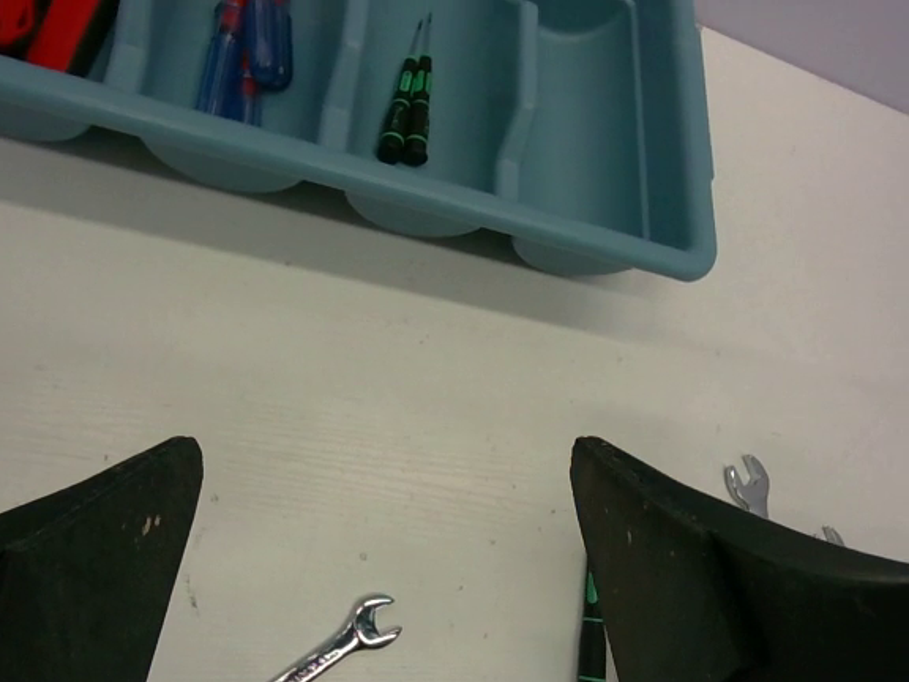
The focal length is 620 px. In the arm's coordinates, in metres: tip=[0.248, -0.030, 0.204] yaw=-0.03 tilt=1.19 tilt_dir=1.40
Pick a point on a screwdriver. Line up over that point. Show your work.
Screwdriver: at (398, 116)
Spot straight below the gripper: (270, 514)
Gap right in the picture ≈ 0.070 m
Gap up in the picture ≈ 0.271 m
Picture right, in the arm's axes = (cos(yaw), sin(yaw)) = (cos(-0.03), sin(-0.03)) = (1.000, -0.030)
Picture up, in the arm's axes = (-sin(yaw), cos(yaw)) = (0.030, 1.000)
Move = gap right * picture right + gap up * picture up = 0.070 * (1.000, -0.030) + 0.271 * (0.030, 1.000) = (0.078, 0.269) m
New position = tip + move = (0.248, -0.030) + (0.078, 0.269) = (0.326, 0.239) m
Length of the move = sqrt(0.078^2 + 0.269^2) = 0.280 m
Lined up to begin with (within 0.02 m)? 0.280 >= 0.02, so no
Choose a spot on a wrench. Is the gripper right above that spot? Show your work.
Wrench: at (748, 494)
Spot straight below the gripper: (270, 514)
Gap right in the picture ≈ 0.360 m
Gap up in the picture ≈ 0.020 m
Picture right, in the arm's axes = (cos(yaw), sin(yaw)) = (cos(-0.03), sin(-0.03)) = (1.000, -0.030)
Picture up, in the arm's axes = (-sin(yaw), cos(yaw)) = (0.030, 1.000)
Move = gap right * picture right + gap up * picture up = 0.360 * (1.000, -0.030) + 0.020 * (0.030, 1.000) = (0.361, 0.009) m
New position = tip + move = (0.248, -0.030) + (0.361, 0.009) = (0.609, -0.021) m
Length of the move = sqrt(0.361^2 + 0.009^2) = 0.361 m
Lined up (within 0.02 m)? 0.361 >= 0.02, so no
